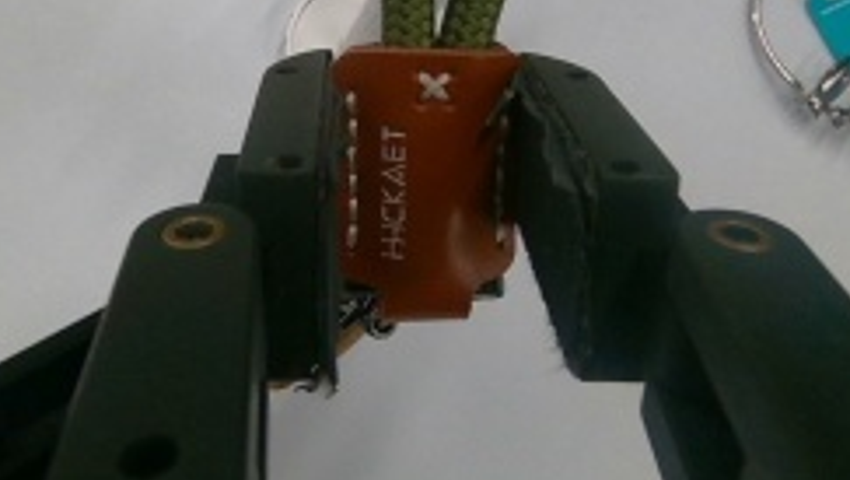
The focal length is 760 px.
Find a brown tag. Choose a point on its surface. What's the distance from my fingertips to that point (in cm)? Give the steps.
Where the fingertips would meet: pixel (411, 97), depth ~ 10.8 cm
Brown tag: pixel (425, 225), depth ~ 10.0 cm
Forward = object depth - fingertip depth = 10.0 - 10.8 = -0.8 cm
Right of the fingertips ~ 0.1 cm
Down from the fingertips ~ 1.7 cm
Distance = sqrt(forward**2 + right**2 + down**2) = sqrt((-0.8)**2 + 0.1**2 + 1.7**2) = 1.9 cm
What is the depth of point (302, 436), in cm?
24.8
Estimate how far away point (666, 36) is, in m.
0.318
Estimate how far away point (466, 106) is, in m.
0.100
